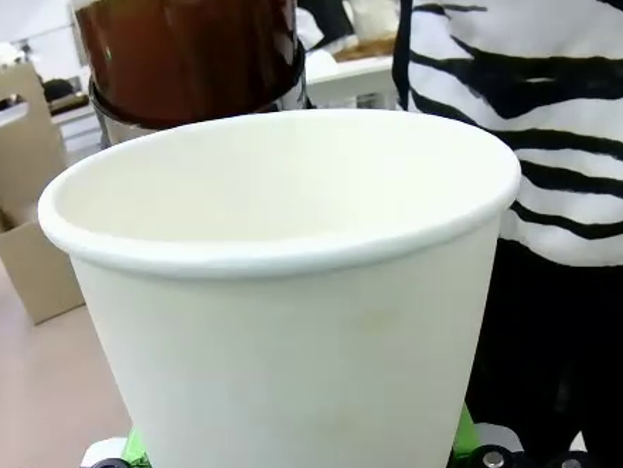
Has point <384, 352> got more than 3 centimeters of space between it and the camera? yes
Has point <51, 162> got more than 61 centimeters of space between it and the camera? no
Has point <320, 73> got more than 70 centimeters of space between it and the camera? yes
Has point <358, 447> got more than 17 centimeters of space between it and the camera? no
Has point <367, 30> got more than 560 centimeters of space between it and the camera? no
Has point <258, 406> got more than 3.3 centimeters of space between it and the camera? yes
